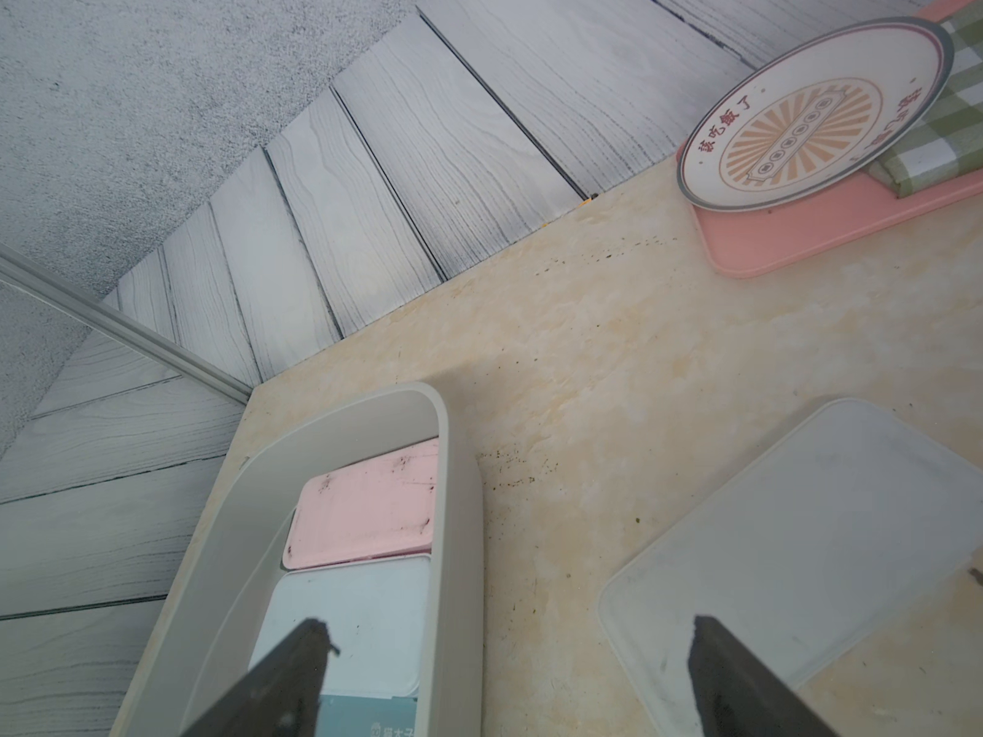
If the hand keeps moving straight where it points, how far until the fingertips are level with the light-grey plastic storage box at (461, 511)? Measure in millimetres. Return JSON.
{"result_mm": 175}
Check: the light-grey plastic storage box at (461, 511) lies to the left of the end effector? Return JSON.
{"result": true}
